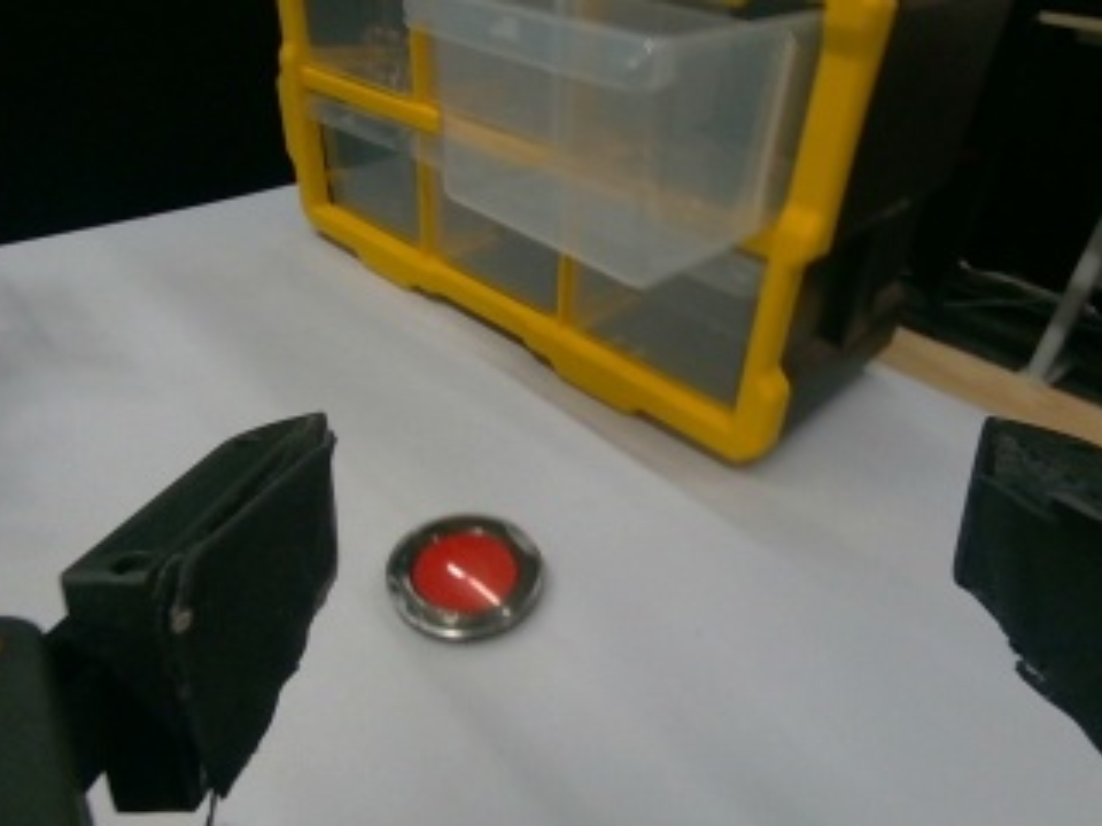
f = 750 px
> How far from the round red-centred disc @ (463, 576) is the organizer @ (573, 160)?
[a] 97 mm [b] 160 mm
[b] 160 mm
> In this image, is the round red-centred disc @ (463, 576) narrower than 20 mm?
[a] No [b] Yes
[a] No
